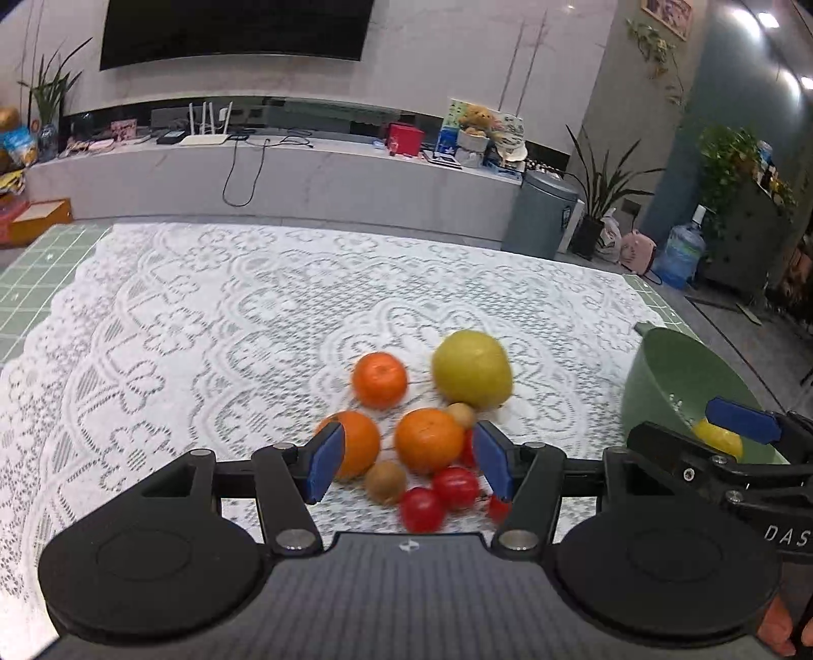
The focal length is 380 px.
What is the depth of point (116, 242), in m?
0.402
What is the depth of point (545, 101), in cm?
156.3
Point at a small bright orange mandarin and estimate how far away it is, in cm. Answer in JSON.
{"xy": [380, 379], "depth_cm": 27.9}
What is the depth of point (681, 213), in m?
2.074
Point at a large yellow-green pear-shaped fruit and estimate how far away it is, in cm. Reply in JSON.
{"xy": [471, 369], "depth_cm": 28.3}
